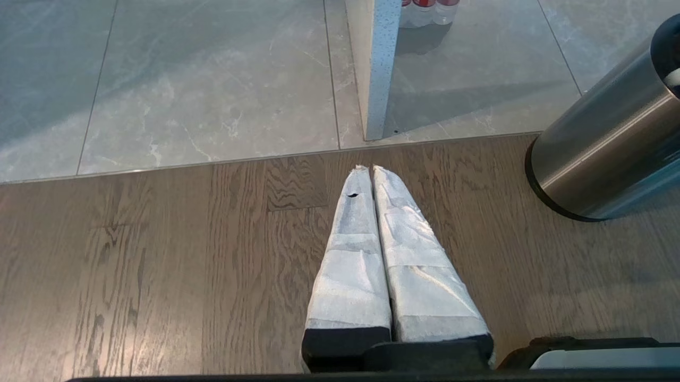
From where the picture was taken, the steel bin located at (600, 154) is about 58 centimetres away.
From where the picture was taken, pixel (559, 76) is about 88 centimetres away.
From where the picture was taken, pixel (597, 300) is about 67 centimetres away.
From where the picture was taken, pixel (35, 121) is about 86 centimetres away.
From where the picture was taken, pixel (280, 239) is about 73 centimetres away.
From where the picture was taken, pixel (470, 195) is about 76 centimetres away.
